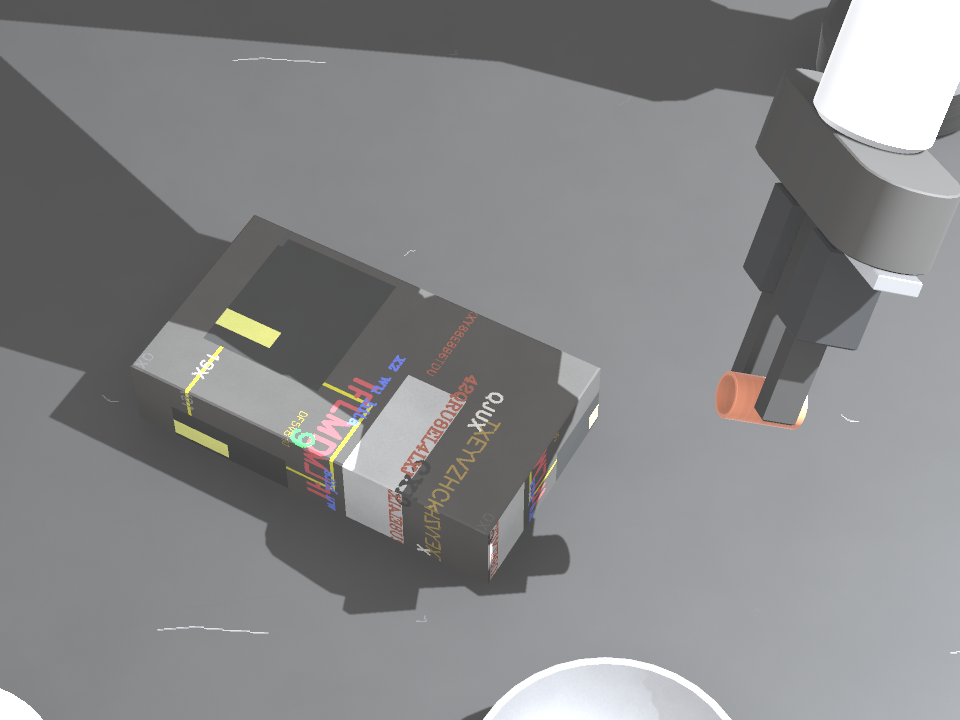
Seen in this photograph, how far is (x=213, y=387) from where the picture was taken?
3.407ft

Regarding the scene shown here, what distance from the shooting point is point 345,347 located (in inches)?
41.39

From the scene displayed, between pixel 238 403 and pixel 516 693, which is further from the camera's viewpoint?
pixel 238 403

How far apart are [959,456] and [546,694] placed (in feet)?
0.739

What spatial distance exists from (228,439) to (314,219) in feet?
0.469

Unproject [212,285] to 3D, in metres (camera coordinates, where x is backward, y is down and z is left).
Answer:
(-1.072, -0.033, 0.117)

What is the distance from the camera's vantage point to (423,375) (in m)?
1.042

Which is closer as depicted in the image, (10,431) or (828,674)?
(828,674)

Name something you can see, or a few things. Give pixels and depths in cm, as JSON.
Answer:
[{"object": "box", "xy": [369, 396], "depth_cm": 103.6}]

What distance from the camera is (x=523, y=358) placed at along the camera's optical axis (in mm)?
1048

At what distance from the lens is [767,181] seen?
116.0 centimetres

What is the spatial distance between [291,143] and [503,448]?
23.3cm

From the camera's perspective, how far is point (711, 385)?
1087 mm

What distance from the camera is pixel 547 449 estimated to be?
1.022 m

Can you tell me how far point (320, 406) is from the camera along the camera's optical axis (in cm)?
103.2

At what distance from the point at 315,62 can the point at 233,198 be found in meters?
0.096

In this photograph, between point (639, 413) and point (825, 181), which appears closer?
point (825, 181)

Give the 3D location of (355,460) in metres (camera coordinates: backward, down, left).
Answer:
(-1.015, 0.042, 0.052)
